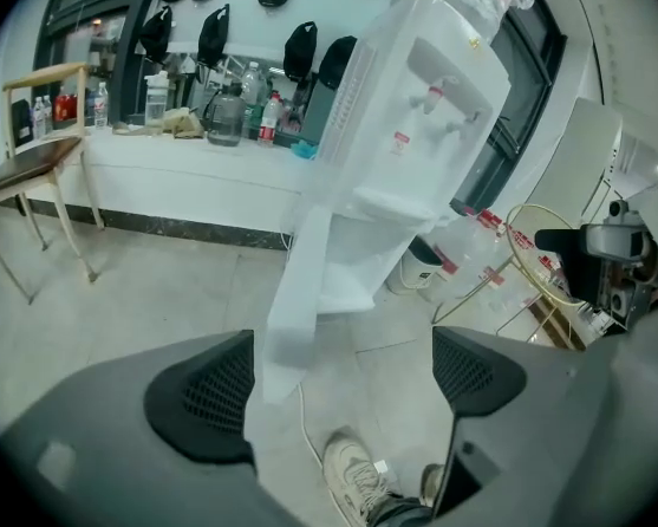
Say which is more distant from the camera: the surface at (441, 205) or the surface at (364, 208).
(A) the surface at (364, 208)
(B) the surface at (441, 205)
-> (B) the surface at (441, 205)
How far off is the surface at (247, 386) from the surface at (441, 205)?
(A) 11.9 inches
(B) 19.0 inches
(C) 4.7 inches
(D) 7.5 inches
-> (B) 19.0 inches
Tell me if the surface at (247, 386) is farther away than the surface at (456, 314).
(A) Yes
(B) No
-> (B) No
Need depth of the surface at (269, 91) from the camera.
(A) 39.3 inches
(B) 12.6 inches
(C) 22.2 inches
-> (C) 22.2 inches
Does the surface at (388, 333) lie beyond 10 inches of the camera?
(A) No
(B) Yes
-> (B) Yes
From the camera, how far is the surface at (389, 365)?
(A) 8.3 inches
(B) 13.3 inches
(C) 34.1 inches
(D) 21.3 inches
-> (D) 21.3 inches
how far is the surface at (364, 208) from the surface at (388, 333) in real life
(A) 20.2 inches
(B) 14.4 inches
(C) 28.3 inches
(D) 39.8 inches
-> (A) 20.2 inches
